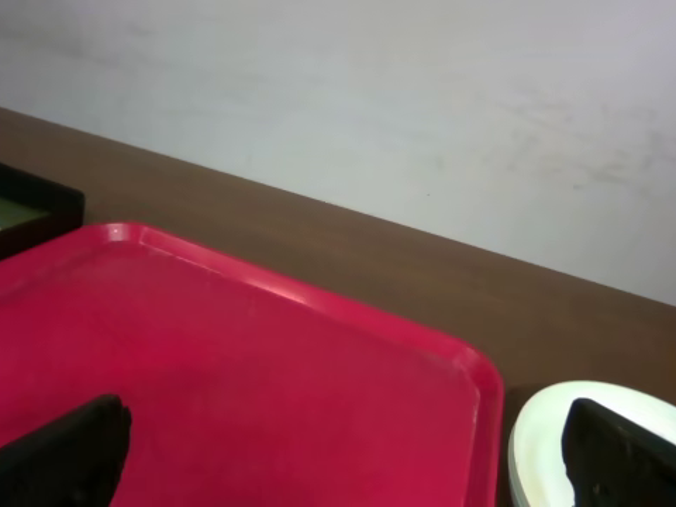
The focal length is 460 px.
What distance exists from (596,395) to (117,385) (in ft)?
1.125

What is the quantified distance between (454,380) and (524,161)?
0.321m

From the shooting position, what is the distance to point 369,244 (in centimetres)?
56.6

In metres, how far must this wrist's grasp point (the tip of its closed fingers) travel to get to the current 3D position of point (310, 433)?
0.222

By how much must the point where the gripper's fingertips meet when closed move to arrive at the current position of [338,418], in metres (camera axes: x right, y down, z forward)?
(0.000, 0.079, 0.220)

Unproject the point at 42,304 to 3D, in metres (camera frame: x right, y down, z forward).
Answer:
(-0.235, 0.041, 0.365)

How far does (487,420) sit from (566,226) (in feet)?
1.136

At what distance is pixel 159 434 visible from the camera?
28.0 cm

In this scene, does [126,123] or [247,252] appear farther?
[126,123]

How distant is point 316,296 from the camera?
423 millimetres

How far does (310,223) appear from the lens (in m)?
0.590

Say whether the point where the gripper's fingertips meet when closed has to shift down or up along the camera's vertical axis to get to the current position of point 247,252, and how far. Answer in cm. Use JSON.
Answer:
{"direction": "up", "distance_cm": 3.5}

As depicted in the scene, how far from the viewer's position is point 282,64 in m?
0.605

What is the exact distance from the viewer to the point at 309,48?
0.586 m

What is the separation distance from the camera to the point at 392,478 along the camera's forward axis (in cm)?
28.1

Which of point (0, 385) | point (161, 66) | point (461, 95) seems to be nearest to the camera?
point (0, 385)

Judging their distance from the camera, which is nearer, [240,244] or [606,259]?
[240,244]

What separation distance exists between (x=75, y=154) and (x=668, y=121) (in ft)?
2.497

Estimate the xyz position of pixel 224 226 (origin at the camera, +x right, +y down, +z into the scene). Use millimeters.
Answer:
(-133, -32, 541)

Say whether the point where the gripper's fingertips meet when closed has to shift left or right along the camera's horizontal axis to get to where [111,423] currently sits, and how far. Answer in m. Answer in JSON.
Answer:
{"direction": "left", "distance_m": 0.045}

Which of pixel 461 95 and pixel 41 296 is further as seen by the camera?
pixel 461 95

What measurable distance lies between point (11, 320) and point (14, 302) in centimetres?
2.3

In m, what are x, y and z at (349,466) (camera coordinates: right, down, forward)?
(0.008, 0.132, 0.283)

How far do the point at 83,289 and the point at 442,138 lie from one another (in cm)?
43.5

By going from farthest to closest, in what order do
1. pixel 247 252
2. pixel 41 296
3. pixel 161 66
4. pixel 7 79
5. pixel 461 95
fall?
1. pixel 7 79
2. pixel 161 66
3. pixel 461 95
4. pixel 247 252
5. pixel 41 296

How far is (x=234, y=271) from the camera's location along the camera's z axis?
44.4 cm

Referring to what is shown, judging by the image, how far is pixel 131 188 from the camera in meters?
0.590
